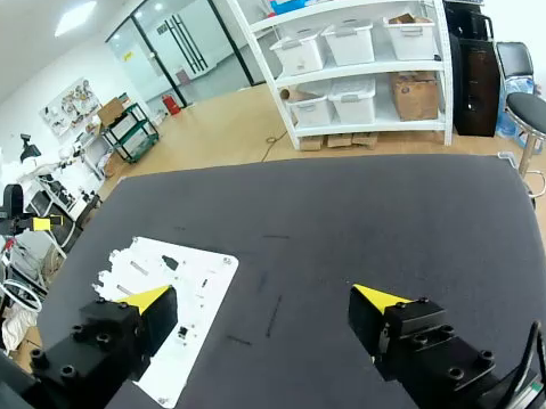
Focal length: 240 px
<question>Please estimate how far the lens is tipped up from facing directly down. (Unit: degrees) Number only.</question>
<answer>48</answer>
